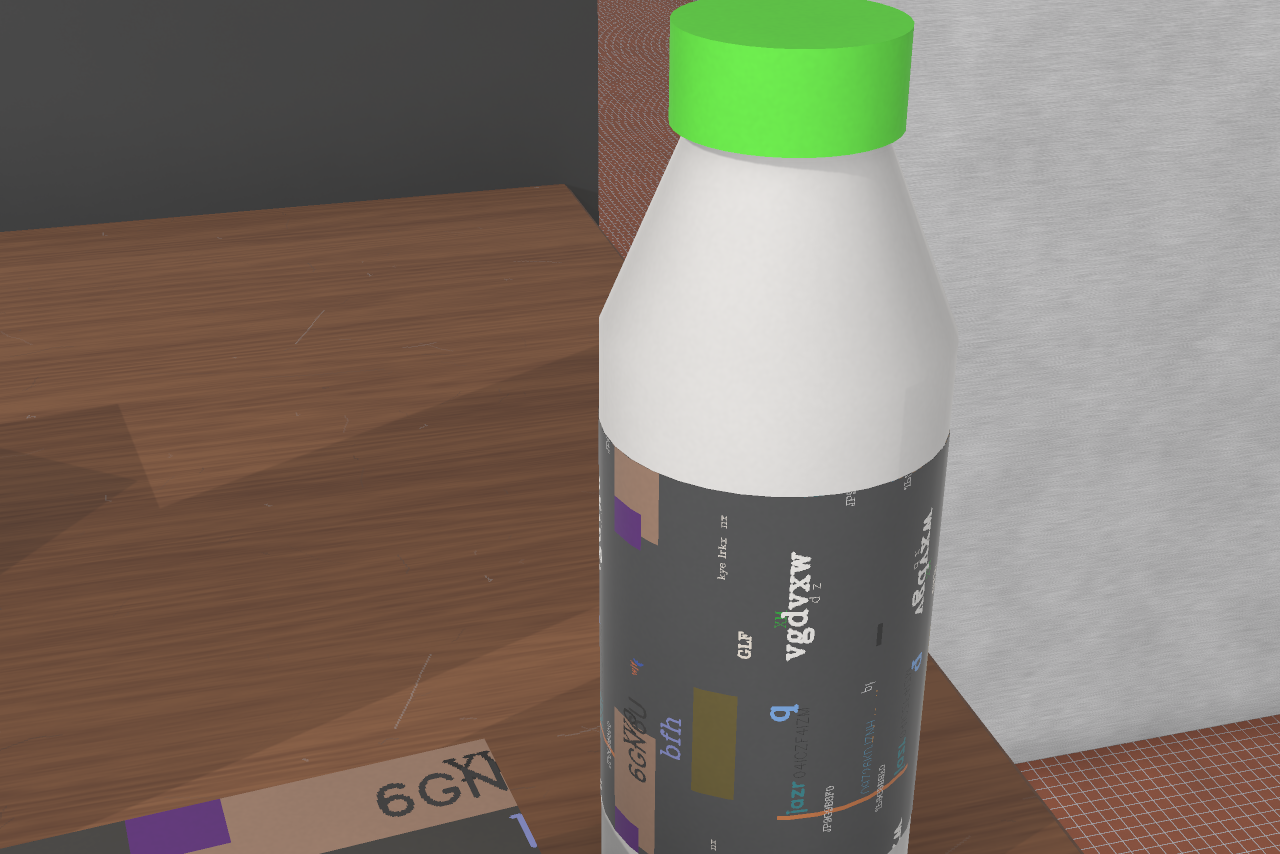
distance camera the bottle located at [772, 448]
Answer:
about 20.6 centimetres
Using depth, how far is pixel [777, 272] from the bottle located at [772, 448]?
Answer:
about 2.2 centimetres
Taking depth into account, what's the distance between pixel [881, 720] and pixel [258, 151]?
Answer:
about 36.1 centimetres
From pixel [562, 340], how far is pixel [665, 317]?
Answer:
about 24.1 centimetres
